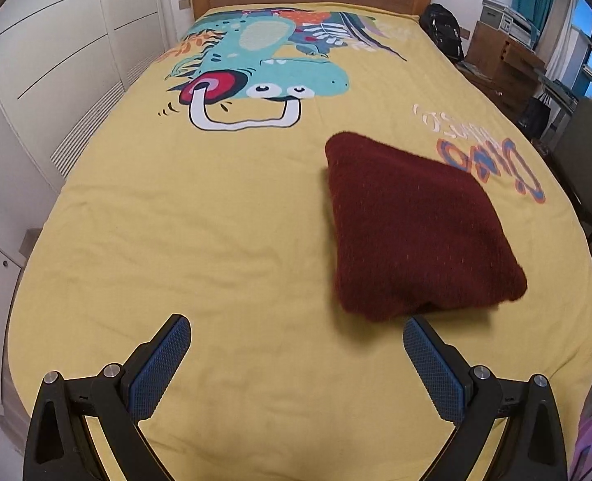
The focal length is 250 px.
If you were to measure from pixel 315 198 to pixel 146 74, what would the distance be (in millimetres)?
887

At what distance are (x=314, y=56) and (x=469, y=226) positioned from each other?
29.84 inches

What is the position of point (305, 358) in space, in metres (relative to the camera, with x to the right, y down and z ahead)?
(0.010, 0.129, 0.258)

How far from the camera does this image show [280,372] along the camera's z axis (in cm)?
24.9

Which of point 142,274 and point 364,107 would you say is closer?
point 142,274

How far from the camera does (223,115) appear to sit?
47.7 cm

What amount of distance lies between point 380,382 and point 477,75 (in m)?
1.93

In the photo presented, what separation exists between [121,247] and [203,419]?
0.27 meters

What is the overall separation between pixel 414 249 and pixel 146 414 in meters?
0.25

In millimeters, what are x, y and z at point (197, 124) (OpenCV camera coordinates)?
(-204, -243, 463)

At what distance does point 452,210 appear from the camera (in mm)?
269

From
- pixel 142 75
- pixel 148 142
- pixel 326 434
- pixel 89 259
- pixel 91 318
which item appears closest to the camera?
pixel 326 434

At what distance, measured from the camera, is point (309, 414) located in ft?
0.74

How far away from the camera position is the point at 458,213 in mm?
267

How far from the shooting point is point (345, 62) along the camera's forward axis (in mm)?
672

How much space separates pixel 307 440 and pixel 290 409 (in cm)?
4.2

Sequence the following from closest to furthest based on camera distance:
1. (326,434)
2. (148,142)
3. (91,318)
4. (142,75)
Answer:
(326,434)
(91,318)
(148,142)
(142,75)

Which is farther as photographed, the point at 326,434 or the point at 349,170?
the point at 349,170

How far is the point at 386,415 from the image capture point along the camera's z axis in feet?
0.73

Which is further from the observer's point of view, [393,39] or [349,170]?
[393,39]

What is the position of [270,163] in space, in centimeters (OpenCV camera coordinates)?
(-4.2, -12.3, 39.6)

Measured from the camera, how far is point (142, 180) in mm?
384

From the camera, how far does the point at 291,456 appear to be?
0.20 meters
